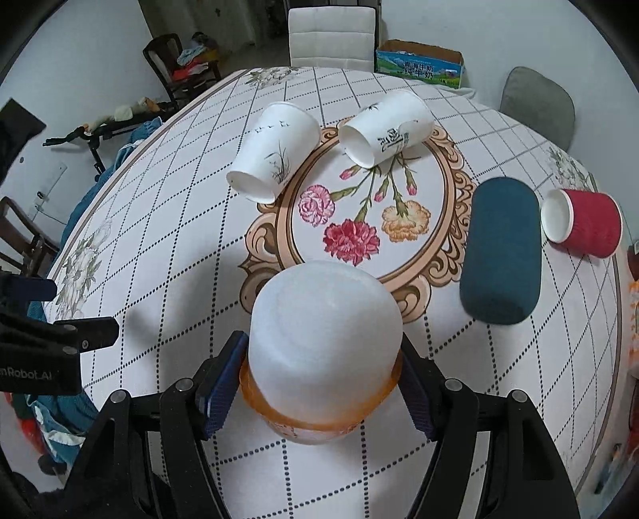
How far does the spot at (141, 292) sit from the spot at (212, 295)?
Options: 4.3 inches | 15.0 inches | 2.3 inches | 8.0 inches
4.3 inches
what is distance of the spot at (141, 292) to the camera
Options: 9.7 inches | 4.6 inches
9.7 inches
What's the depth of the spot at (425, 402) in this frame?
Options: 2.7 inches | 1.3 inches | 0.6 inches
2.7 inches
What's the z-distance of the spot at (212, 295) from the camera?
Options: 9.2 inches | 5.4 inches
9.2 inches
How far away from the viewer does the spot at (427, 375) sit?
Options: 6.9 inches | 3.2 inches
3.2 inches
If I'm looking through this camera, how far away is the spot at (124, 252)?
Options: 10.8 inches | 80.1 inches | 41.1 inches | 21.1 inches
10.8 inches
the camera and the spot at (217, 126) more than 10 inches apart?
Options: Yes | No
Yes
